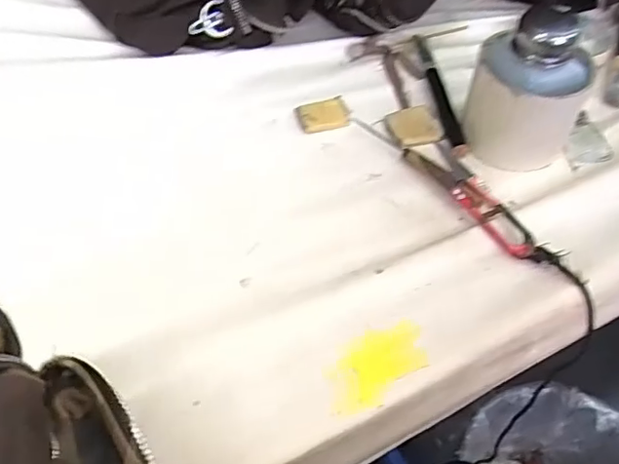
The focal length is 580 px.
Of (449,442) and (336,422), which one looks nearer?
(336,422)

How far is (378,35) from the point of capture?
49.8cm

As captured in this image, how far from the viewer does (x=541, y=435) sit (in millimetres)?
756

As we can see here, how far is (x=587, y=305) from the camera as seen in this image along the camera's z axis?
0.366 meters

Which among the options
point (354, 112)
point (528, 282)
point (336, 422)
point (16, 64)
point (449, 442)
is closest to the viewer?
point (336, 422)

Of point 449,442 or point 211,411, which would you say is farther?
point 449,442

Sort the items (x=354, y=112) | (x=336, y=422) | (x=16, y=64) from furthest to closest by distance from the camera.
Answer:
1. (x=16, y=64)
2. (x=354, y=112)
3. (x=336, y=422)

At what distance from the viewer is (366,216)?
406 millimetres

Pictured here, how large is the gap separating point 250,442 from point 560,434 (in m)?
0.557

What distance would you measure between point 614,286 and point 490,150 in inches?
4.87

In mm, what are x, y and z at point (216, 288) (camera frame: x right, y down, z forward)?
(-60, 36, 375)

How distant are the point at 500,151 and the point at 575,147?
0.062 meters

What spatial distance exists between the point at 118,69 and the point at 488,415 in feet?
1.876

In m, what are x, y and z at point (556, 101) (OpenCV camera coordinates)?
(0.164, -0.087, 0.388)

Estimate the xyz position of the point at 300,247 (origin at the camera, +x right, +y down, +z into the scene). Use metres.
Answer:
(-0.006, 0.010, 0.391)

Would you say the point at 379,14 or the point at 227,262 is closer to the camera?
the point at 227,262

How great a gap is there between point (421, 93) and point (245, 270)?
21.7 centimetres

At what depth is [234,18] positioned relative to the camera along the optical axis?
0.472 m

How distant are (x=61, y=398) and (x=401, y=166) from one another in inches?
10.83

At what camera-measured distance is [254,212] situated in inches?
16.09

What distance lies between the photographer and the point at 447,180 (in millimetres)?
405

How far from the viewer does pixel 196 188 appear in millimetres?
435

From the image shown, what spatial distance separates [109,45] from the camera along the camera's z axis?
0.534 metres
